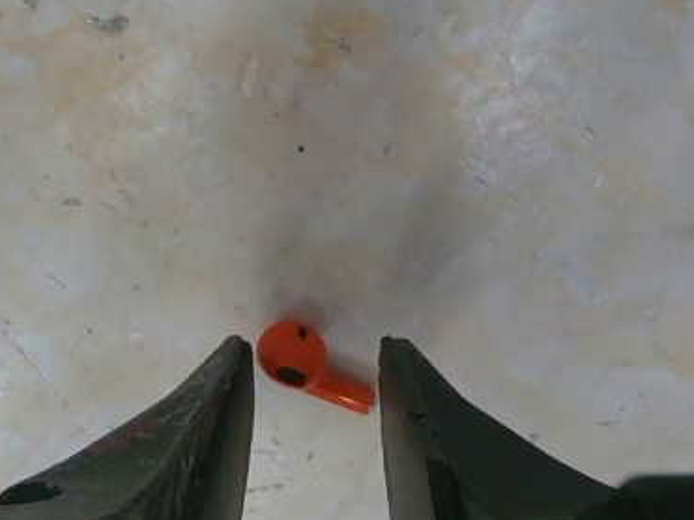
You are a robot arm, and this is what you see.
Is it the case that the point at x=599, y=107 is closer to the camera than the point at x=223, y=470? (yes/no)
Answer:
no
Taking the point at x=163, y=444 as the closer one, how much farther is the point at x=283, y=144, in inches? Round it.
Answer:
2 in
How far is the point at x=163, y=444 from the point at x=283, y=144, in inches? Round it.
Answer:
3 in
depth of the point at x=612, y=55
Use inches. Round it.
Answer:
5 in
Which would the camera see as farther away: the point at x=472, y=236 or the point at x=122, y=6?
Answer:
the point at x=472, y=236
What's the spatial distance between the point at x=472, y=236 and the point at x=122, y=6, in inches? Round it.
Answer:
3 in
